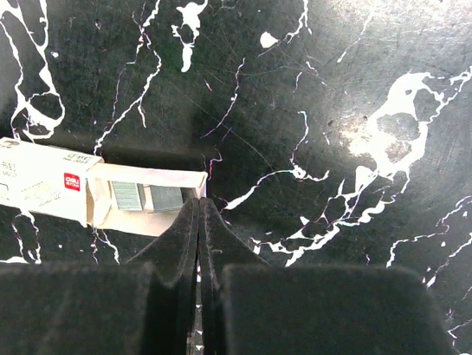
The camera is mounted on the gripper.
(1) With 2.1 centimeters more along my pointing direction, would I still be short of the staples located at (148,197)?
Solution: No.
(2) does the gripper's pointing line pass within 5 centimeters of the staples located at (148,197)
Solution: Yes.
